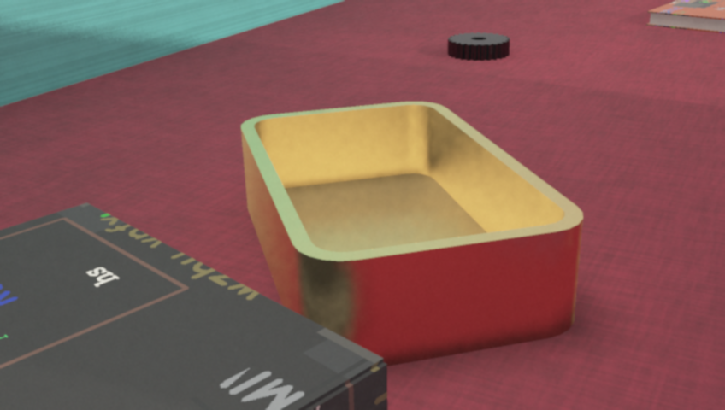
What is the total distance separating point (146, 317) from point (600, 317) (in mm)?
118

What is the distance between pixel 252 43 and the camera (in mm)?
561

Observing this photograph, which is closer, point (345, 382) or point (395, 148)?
point (345, 382)

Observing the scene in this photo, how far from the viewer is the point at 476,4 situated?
2.261 feet

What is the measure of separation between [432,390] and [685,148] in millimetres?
205

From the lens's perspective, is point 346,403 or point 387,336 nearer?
point 346,403

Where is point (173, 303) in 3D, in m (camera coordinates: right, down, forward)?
(-0.045, 0.023, 0.194)

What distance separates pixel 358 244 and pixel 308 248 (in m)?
0.07

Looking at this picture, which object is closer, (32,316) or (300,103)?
(32,316)

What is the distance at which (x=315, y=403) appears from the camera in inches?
6.24

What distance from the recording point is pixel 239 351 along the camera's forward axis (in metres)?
0.17

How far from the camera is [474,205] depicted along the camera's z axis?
27.2 centimetres

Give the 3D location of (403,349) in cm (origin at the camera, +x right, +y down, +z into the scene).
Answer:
(1.0, 3.5, 20.0)

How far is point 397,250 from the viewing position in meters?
0.19

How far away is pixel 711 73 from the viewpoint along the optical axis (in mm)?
458

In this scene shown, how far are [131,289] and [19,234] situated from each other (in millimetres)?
53

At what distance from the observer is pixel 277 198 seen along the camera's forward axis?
22.3cm

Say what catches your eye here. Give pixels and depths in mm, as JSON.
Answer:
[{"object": "tray", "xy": [406, 200], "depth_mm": 291}]
